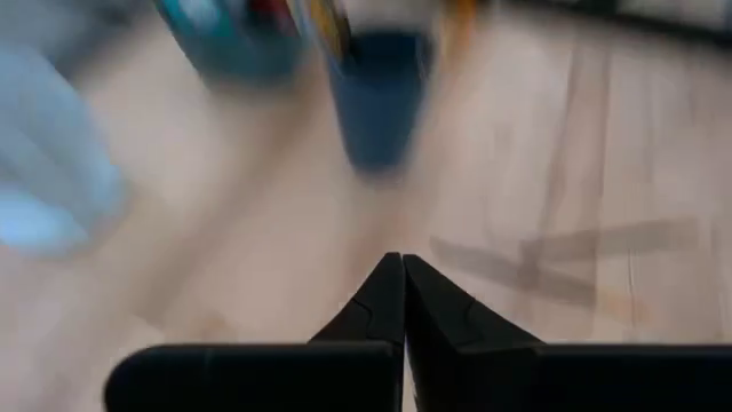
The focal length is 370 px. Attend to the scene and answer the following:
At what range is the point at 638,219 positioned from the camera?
0.333 m

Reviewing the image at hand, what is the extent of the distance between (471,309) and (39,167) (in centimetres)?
31.7

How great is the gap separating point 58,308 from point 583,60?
59.3 centimetres

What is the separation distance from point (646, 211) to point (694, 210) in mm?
47

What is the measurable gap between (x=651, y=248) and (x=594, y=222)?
50 mm

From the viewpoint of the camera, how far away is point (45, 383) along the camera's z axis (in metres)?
0.242

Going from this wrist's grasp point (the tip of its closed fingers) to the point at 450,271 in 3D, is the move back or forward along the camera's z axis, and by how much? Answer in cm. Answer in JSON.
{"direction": "forward", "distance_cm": 18.7}

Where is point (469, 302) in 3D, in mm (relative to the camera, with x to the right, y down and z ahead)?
(20, 19, 73)

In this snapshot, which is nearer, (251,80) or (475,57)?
(251,80)

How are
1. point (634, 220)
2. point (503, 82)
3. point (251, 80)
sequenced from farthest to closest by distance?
point (503, 82), point (251, 80), point (634, 220)

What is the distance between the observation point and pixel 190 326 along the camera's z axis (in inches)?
10.47

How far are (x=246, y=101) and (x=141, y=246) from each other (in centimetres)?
18.5

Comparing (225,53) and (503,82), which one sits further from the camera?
(503,82)

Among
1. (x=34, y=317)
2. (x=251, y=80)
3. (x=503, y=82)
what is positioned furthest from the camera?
(x=503, y=82)

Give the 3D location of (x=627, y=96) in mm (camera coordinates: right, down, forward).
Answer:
(300, -130, 425)

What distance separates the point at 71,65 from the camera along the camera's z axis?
41.8 centimetres

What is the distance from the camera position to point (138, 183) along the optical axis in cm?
33.4

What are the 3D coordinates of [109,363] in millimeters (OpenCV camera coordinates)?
(-177, 105, 250)

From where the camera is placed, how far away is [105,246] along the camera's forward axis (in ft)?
0.977

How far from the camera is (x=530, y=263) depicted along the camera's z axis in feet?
0.998

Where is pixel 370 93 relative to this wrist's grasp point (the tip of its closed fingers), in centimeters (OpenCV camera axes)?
(-0.9, -9.7, 14.0)

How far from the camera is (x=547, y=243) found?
0.316 metres

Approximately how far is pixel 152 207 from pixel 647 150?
48.5 centimetres

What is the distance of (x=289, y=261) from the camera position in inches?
11.68

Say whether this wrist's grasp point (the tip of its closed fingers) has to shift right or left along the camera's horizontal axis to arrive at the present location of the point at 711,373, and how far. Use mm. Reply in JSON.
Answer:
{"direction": "right", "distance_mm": 22}

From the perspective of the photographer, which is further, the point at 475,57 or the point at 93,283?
the point at 475,57

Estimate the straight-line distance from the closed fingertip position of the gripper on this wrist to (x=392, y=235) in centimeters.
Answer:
20.5
